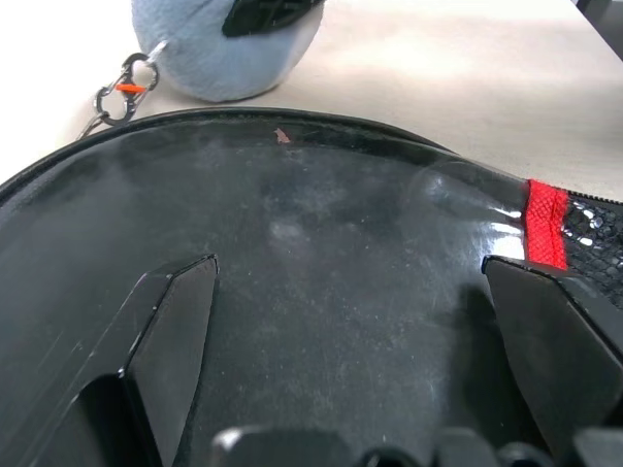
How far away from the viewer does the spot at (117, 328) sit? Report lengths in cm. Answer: 6.6 centimeters
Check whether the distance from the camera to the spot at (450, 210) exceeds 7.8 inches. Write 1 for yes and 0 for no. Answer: 0
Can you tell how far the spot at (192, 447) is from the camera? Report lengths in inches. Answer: 3.2 inches
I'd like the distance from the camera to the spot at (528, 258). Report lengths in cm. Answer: 11.3 centimeters
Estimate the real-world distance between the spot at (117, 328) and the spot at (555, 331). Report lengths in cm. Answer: 7.6 centimeters
